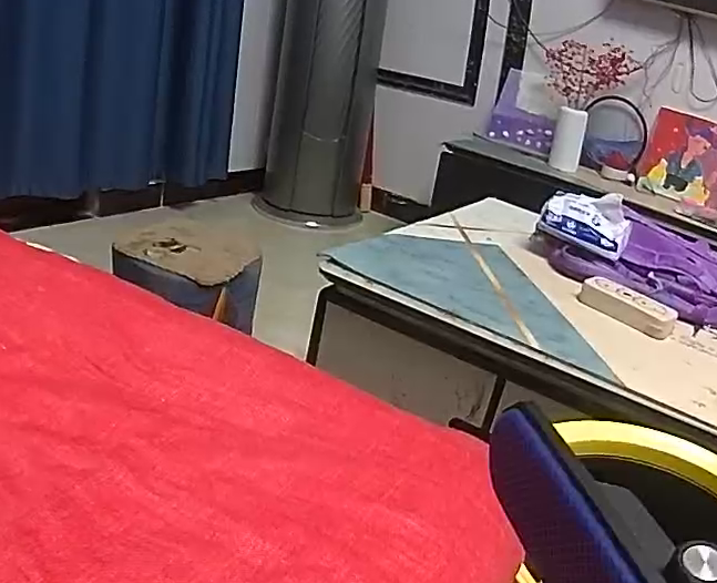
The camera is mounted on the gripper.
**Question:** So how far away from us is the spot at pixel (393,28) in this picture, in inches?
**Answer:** 99.9 inches.

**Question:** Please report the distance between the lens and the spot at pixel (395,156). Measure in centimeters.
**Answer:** 270.7 centimeters.

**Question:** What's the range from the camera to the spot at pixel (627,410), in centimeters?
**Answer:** 79.0 centimeters.

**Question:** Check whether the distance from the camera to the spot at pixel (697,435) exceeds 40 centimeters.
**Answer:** Yes.

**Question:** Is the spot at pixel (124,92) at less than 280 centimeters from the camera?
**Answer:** Yes.

